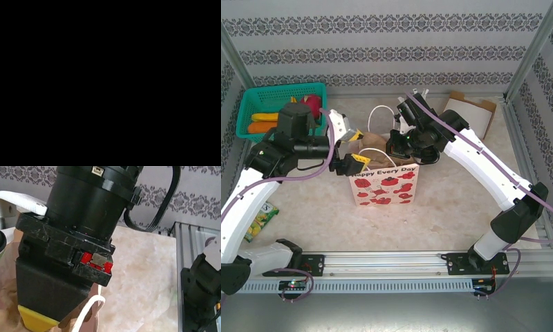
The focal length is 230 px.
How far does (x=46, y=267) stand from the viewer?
16.6 centimetres

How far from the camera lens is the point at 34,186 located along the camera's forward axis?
0.810m

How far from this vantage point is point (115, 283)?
58.1 centimetres

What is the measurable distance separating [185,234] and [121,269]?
273 mm

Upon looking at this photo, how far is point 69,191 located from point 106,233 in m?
0.039

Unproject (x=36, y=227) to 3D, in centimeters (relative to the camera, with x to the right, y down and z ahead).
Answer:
(-4.4, -1.3, 13.5)

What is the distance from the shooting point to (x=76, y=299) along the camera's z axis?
16.6cm

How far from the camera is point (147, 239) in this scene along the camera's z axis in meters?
0.729

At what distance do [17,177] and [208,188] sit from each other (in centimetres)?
61.1

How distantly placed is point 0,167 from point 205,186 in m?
0.659

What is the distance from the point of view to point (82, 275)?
143 millimetres

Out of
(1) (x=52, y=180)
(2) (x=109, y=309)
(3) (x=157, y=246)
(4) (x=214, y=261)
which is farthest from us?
(1) (x=52, y=180)

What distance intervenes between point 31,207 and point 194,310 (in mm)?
484

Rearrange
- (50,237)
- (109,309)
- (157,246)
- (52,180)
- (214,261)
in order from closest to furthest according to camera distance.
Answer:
1. (50,237)
2. (214,261)
3. (109,309)
4. (157,246)
5. (52,180)

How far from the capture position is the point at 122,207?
0.567ft

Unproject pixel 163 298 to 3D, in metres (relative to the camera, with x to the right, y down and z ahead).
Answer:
(0.126, 0.118, 0.573)

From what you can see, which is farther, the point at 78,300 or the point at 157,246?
the point at 157,246

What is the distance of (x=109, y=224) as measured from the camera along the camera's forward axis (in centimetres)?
16.7

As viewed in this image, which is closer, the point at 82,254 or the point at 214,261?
the point at 82,254

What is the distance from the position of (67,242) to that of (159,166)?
0.637 meters

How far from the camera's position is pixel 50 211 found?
0.536ft

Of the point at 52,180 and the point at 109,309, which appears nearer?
the point at 109,309

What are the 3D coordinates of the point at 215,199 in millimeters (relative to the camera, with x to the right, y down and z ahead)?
(306, -142, 751)
